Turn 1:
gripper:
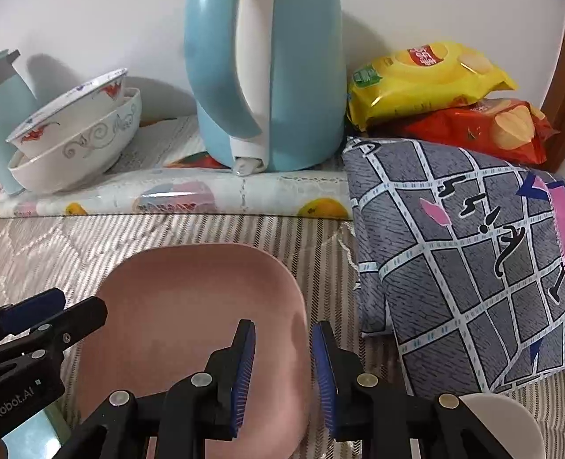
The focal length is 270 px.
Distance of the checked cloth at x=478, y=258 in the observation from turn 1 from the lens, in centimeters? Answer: 14.4cm.
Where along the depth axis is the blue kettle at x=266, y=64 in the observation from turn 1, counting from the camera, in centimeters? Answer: 16.7cm.
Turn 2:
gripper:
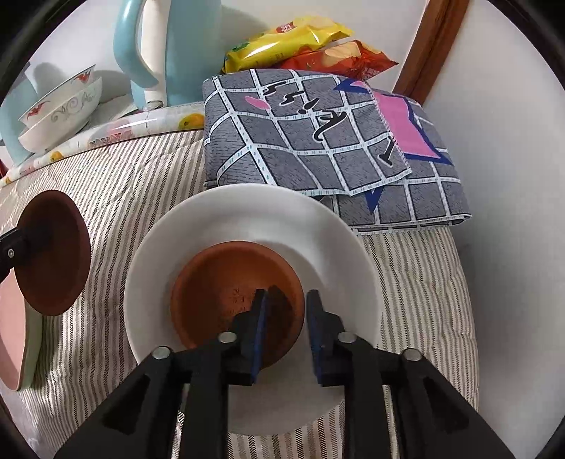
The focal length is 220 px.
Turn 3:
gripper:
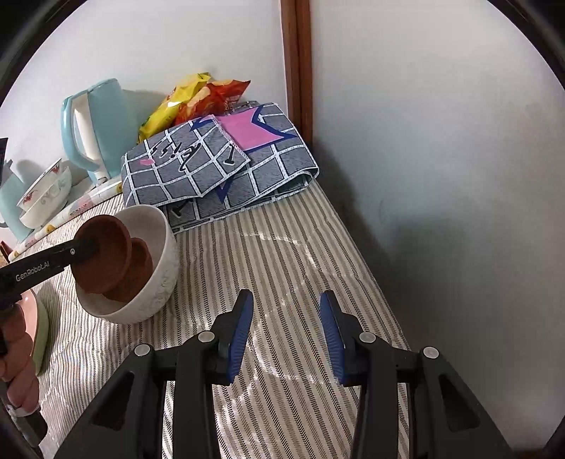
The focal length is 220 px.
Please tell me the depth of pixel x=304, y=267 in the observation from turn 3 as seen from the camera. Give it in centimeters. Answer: 20.9cm.
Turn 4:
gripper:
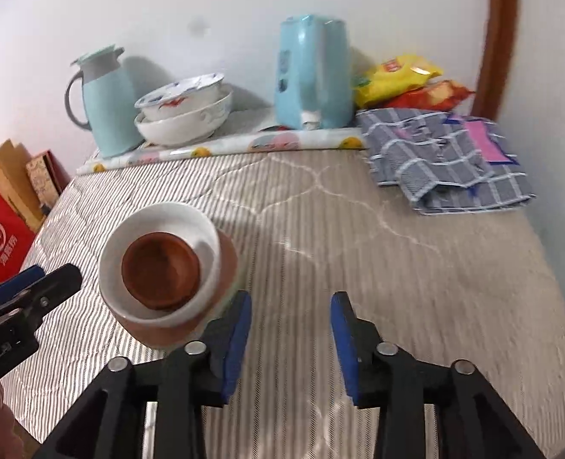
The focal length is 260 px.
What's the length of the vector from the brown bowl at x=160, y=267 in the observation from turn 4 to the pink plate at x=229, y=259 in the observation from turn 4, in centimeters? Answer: 6.7cm.
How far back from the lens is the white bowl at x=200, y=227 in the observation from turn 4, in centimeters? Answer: 23.8cm.
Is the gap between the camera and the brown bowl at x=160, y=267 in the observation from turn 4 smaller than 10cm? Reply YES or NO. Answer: NO.
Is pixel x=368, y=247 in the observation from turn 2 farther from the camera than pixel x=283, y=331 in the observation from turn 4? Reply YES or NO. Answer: NO.
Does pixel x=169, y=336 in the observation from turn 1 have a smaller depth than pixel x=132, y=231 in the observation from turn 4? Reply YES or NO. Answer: YES.
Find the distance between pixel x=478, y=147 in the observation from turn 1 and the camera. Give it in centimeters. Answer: 17.9cm.
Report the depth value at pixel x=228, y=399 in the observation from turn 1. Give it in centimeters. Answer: 6.4cm.
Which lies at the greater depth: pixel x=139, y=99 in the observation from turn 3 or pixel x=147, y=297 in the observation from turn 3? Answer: Pixel x=139, y=99 in the observation from turn 3.
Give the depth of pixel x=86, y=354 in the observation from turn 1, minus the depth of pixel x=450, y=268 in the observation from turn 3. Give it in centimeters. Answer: -9.3cm.
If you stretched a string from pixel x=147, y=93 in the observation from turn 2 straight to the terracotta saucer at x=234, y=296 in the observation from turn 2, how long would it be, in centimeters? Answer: 26.4cm.
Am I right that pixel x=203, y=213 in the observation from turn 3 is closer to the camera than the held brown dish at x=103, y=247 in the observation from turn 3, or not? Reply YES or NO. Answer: NO.
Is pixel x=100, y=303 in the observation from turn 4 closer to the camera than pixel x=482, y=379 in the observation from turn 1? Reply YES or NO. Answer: NO.
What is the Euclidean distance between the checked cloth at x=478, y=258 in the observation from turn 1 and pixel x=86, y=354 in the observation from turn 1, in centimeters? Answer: 25.9cm.
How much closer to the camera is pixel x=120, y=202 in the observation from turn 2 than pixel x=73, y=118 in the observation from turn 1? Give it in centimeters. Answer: 3.3cm.
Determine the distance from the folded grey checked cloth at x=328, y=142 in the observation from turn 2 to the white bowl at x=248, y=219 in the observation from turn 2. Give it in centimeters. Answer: 11.5cm.
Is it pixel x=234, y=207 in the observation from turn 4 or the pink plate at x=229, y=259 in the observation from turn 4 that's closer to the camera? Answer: The pink plate at x=229, y=259 in the observation from turn 4.
